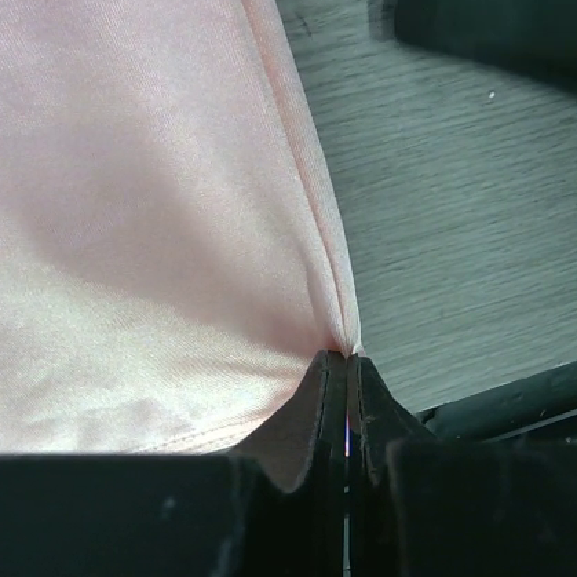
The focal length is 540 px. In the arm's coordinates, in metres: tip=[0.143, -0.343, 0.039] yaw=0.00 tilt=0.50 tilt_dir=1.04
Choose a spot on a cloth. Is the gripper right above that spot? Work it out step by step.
Cloth: pixel (132, 274)
Where the gripper would land: (325, 332)
Gap right in the picture: about -0.053 m
Gap up in the picture: about 0.024 m
Picture right, in the arm's axes = (cos(yaw), sin(yaw)) = (cos(0.00), sin(0.00)) = (1.000, 0.000)
Picture up, in the arm's axes = (-sin(yaw), cos(yaw)) = (0.000, 1.000)
Move = gap right * picture right + gap up * picture up = -0.053 * (1.000, 0.000) + 0.024 * (0.000, 1.000) = (-0.053, 0.024) m
Goal = tip + move = (0.143, -0.343) + (-0.053, 0.024) = (0.090, -0.319) m
Length of the move = sqrt((-0.053)^2 + 0.024^2) = 0.058 m
Lined up (within 0.02 m)? 0.058 >= 0.02, so no
